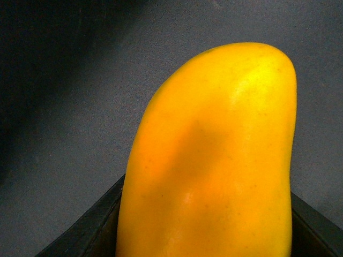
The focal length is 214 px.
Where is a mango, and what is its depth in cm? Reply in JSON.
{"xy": [214, 150], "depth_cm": 6.1}
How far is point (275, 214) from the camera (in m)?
0.060
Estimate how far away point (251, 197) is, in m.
0.059
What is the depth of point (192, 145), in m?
0.063
